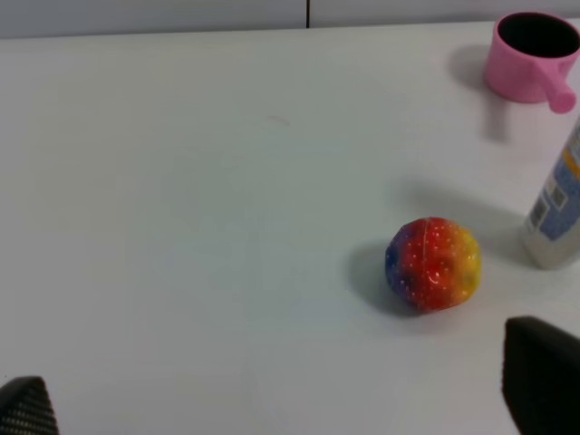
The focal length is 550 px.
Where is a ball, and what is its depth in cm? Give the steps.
Pixel: (434, 263)
Endpoints: (385, 264), (480, 264)
Span in pixels = 480 - 385 = 95 px
True span ≈ 6.4 cm
Distance from the camera = focal length × true span / span in pixels = 550 × 6.4 / 95 = 37.1 cm
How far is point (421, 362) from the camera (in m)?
0.389
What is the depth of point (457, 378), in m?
0.382
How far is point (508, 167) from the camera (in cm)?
51.4
